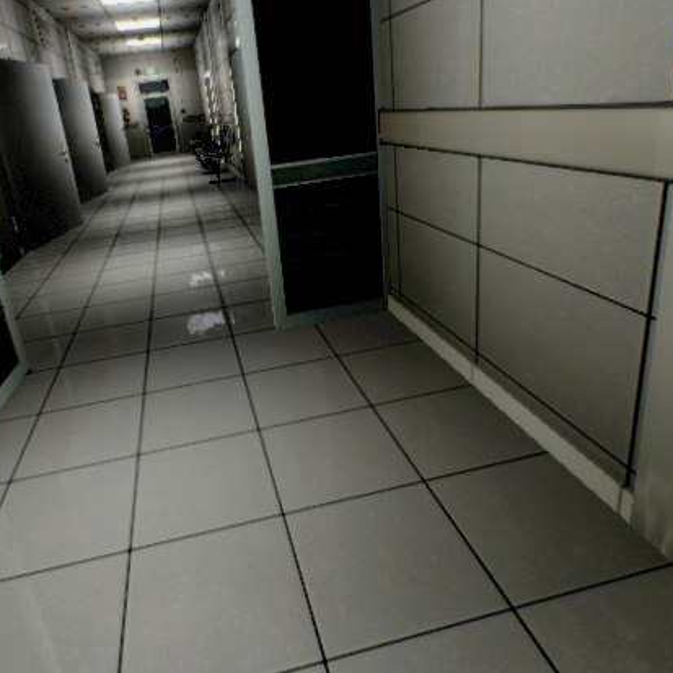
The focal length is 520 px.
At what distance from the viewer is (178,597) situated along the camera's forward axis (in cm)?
152

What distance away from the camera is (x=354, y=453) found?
2.06 metres

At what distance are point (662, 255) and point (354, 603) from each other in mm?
1204

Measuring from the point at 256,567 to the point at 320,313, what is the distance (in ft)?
5.81

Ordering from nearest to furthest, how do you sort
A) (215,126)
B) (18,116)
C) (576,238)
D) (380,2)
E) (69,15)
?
(576,238) < (380,2) < (18,116) < (69,15) < (215,126)

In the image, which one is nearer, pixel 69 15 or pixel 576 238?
pixel 576 238

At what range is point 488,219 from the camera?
209cm

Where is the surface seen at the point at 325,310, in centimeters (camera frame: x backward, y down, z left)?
(-317, -17, 8)

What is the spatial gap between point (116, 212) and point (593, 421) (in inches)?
285

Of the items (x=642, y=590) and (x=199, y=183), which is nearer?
(x=642, y=590)

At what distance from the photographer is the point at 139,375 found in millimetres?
2714

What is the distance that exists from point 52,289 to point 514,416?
148 inches

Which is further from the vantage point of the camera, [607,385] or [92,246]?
[92,246]

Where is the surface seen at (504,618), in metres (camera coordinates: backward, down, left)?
(-1.46, 0.70, -0.41)

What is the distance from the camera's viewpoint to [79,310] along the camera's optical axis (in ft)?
12.1

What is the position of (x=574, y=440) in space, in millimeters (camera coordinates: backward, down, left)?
(-1911, 336, -781)

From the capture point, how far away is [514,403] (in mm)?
2175

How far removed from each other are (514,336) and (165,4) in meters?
10.1

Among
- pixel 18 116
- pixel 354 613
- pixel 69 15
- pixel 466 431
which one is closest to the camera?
pixel 354 613

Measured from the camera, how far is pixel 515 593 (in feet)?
5.00

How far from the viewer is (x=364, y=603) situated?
1500 millimetres

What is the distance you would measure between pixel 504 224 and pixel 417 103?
823 millimetres

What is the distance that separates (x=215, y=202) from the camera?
736cm
